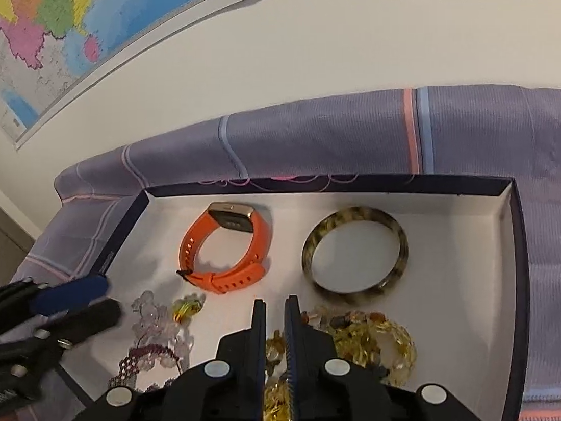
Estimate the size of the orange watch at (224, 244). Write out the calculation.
Real span ≈ 6.1 cm
Edge pixels: (218, 293), (230, 203)
Span in the image = sqrt((230 - 218)^2 + (293 - 203)^2) = 91 px
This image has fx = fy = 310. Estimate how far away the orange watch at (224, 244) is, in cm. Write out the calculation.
Depth = focal length * real span / span in the image = 310 * 6.1 / 91 = 20.8 cm
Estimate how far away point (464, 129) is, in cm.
17.4
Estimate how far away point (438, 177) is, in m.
0.15
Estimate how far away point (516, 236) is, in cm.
11.4
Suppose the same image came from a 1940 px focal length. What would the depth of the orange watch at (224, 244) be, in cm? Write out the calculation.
Depth = focal length * real span / span in the image = 1940 * 6.1 / 91 = 130.0 cm
